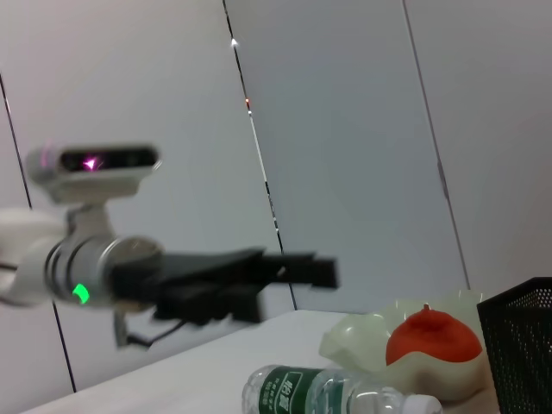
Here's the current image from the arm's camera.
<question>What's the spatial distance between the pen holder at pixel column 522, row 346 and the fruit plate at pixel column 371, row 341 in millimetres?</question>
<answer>271</answer>
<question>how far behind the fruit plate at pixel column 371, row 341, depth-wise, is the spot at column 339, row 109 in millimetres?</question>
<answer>208</answer>
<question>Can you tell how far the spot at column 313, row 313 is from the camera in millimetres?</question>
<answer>939</answer>
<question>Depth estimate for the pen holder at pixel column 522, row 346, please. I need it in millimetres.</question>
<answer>326</answer>
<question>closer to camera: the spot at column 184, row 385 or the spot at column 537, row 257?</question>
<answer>spot at column 537, row 257</answer>
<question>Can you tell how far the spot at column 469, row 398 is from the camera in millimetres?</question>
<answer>466</answer>
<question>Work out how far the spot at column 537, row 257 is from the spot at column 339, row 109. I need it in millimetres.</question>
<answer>352</answer>
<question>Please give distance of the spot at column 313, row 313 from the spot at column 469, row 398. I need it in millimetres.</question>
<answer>486</answer>
